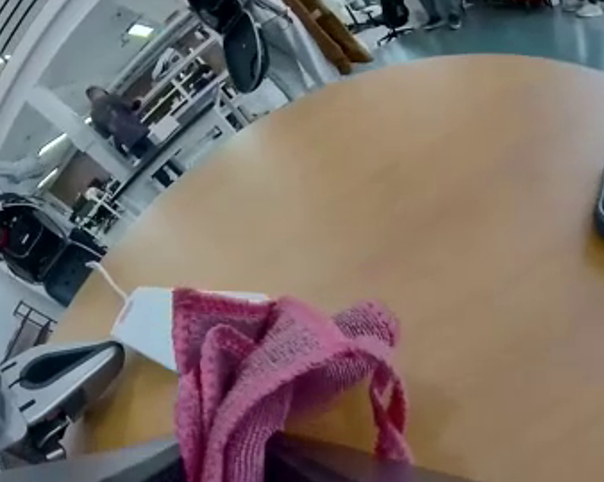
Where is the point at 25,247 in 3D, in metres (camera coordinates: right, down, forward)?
(-1.171, -0.031, 0.804)

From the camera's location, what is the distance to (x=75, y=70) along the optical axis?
9.406 ft

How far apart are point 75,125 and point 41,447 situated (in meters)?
3.850

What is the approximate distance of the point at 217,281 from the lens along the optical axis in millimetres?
222

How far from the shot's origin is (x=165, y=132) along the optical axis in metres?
1.356

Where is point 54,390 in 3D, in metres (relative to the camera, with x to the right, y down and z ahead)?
(-0.185, 0.109, 0.131)

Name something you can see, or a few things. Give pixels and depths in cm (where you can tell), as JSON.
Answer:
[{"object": "strip", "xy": [138, 325], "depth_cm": 20.1}, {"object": "cloth", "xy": [254, 381]}]

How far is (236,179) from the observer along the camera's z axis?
0.358 meters

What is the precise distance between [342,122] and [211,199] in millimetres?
192

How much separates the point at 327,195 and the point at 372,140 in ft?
0.247

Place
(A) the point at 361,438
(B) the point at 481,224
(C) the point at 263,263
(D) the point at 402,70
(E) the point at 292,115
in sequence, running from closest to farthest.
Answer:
(A) the point at 361,438
(B) the point at 481,224
(C) the point at 263,263
(D) the point at 402,70
(E) the point at 292,115

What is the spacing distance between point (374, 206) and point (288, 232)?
0.068 metres

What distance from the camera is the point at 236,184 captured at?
345mm

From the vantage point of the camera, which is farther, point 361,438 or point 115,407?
point 115,407

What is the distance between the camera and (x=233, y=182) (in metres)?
0.357

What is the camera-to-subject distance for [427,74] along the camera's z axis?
296 millimetres

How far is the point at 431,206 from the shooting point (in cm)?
16.8

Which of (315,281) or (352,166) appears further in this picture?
(352,166)
